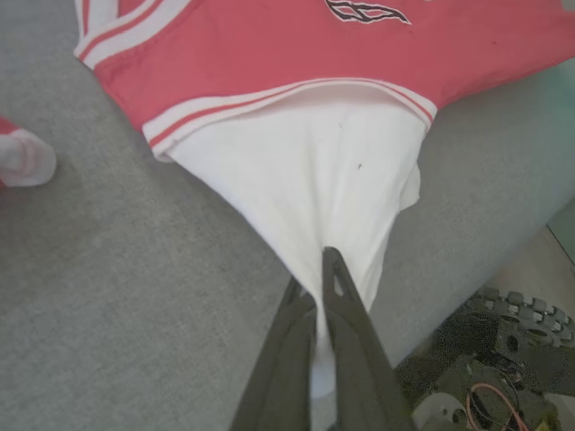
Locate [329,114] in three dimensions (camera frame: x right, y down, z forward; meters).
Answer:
(0.022, -0.052, 0.159)

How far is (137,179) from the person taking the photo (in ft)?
0.529

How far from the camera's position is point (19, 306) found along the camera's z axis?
13.5 centimetres

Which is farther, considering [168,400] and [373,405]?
[168,400]

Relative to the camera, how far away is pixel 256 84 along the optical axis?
0.173 meters

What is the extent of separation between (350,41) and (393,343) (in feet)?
0.671

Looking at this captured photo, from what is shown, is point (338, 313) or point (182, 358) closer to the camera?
point (338, 313)

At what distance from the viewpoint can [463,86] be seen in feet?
0.709

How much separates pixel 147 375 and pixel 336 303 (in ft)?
0.375

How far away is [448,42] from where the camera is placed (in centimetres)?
22.9

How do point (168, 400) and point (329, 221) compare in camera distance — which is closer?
point (329, 221)

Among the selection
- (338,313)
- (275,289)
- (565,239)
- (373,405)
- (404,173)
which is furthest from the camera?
(565,239)

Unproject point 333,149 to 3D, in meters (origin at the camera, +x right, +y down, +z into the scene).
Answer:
(0.022, -0.031, 0.143)

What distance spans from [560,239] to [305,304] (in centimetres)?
92.9

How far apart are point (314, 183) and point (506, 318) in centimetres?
48.3

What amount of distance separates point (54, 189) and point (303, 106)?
12.5 cm

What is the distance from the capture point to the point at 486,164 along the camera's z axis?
0.810 feet

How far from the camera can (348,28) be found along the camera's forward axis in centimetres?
21.2

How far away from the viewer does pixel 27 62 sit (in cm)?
16.5

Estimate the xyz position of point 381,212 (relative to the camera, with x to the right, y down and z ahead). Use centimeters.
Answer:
(4.0, -0.1, 12.6)

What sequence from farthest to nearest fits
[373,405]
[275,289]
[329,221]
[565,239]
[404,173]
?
1. [565,239]
2. [275,289]
3. [404,173]
4. [329,221]
5. [373,405]

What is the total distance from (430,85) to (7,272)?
257 mm

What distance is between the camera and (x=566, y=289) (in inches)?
26.29
